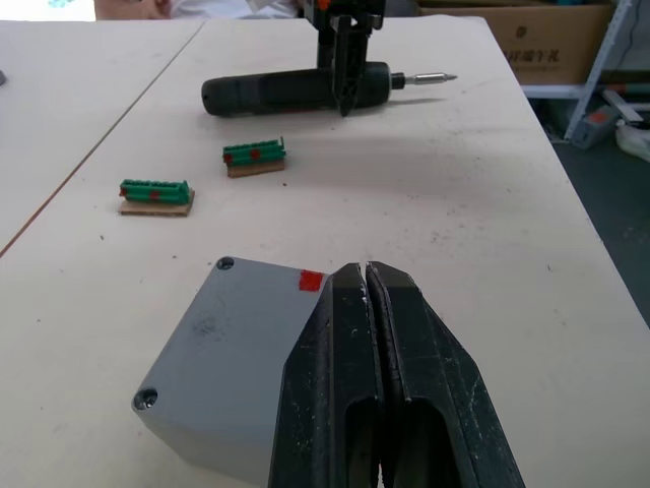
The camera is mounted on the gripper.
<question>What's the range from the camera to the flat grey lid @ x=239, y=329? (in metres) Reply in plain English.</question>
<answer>The estimated depth of the flat grey lid @ x=239, y=329 from the camera is 0.149m.</answer>
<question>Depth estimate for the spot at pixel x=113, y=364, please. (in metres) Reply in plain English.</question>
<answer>The spot at pixel x=113, y=364 sits 0.201m from the camera.</answer>
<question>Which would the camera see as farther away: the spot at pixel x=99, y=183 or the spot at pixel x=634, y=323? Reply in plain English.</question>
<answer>Comparing how far the spot at pixel x=99, y=183 and the spot at pixel x=634, y=323 are from the camera, the farther is the spot at pixel x=99, y=183.</answer>
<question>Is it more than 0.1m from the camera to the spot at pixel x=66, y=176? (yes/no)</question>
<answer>yes</answer>
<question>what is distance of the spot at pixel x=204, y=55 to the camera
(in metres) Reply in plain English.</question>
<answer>The depth of the spot at pixel x=204, y=55 is 0.488m.</answer>
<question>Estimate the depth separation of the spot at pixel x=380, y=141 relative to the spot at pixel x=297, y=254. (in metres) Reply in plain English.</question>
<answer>The spot at pixel x=380, y=141 sits deeper in the scene than the spot at pixel x=297, y=254, by 0.089m.</answer>
